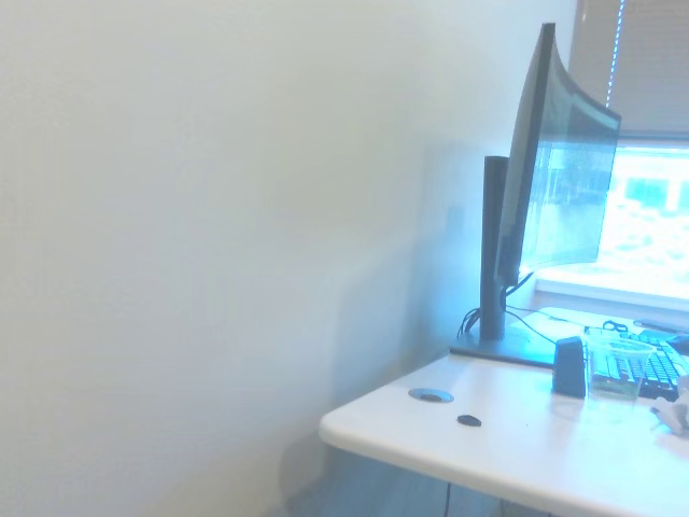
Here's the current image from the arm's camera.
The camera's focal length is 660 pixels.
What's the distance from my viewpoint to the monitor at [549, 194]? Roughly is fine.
128 cm
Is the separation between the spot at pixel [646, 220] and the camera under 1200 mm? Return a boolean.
False
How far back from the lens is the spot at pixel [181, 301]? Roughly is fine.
70 cm
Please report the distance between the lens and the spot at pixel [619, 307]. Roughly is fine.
208 cm
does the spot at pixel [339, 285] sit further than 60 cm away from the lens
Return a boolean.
True
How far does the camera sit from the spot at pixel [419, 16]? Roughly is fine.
111 cm
